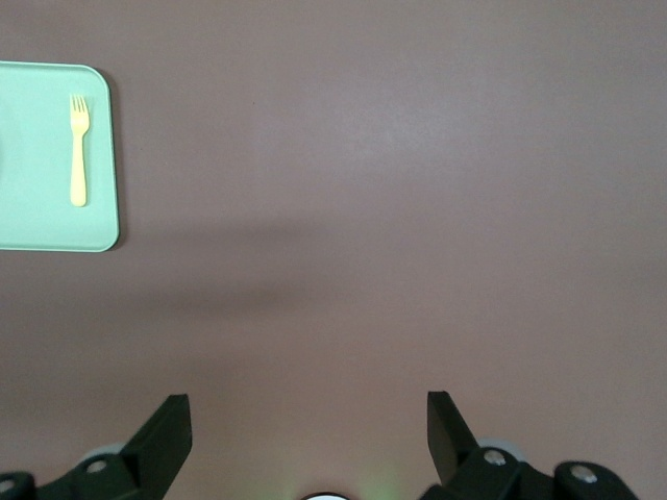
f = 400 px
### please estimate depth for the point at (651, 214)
Approx. 61.9 cm.

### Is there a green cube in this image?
No.

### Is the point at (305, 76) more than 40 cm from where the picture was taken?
Yes.

